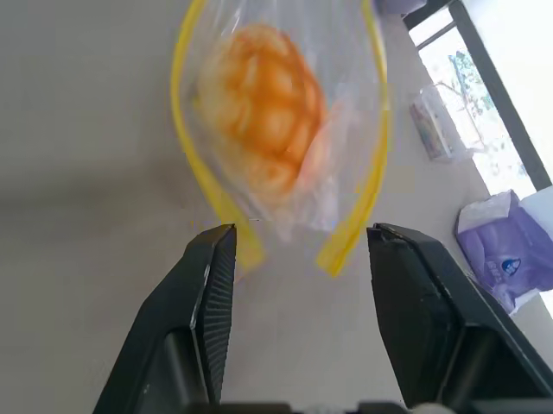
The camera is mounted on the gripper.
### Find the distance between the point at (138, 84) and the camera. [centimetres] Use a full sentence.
Looking through the camera, the point at (138, 84) is about 16.3 centimetres away.

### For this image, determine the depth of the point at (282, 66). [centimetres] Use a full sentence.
The image puts the point at (282, 66) at a depth of 15.5 centimetres.

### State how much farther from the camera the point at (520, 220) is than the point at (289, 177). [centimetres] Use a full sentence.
Compared with the point at (289, 177), the point at (520, 220) is farther from the lens by 20.3 centimetres.

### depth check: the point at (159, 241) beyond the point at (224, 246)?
yes

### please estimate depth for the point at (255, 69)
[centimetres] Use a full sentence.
In camera coordinates, the point at (255, 69) has a depth of 15.2 centimetres.

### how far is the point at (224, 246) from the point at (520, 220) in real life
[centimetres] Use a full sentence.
As the crow flies, the point at (520, 220) to the point at (224, 246) is 39.7 centimetres.

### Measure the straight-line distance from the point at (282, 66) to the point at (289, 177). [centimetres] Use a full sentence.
The vector from the point at (282, 66) to the point at (289, 177) has a length of 5.1 centimetres.

